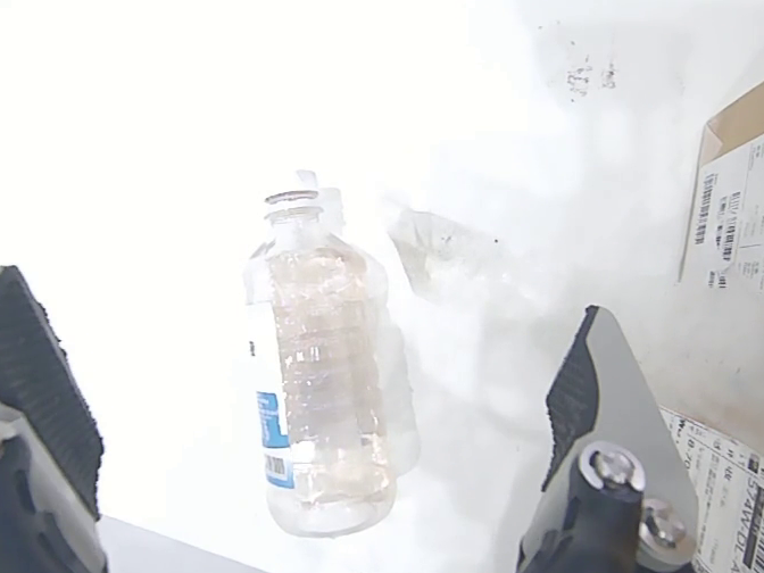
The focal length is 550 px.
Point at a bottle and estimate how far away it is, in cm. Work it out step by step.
Location: (316, 295)
Edges: (310, 172), (327, 536)
Size in pixels = √((327 − 310)² + (536 − 172)²) = 364 px
Real size ≈ 19.6 cm
Distance = focal length × real size ÷ size in pixels = 550 × 19.6 ÷ 364 = 29.6 cm
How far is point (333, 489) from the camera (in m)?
0.259
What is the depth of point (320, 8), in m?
0.316
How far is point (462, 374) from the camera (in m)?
0.299
